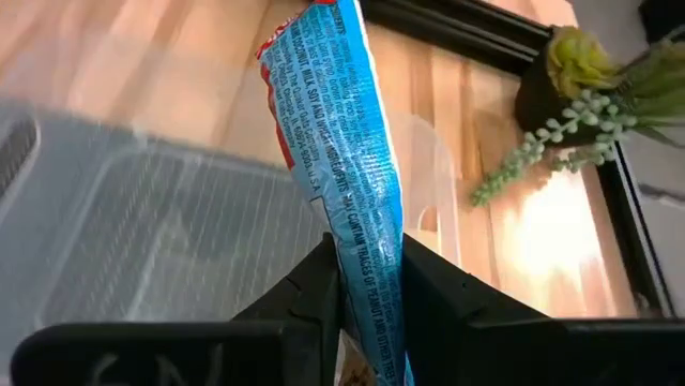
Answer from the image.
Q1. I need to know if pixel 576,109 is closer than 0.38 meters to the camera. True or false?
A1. true

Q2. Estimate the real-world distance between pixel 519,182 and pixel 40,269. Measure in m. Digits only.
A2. 0.342

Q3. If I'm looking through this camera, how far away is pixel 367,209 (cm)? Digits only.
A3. 8.4

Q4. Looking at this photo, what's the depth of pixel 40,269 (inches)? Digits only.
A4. 7.0

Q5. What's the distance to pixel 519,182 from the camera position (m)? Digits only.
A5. 0.307

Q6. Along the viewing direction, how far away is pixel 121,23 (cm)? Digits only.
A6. 25.4

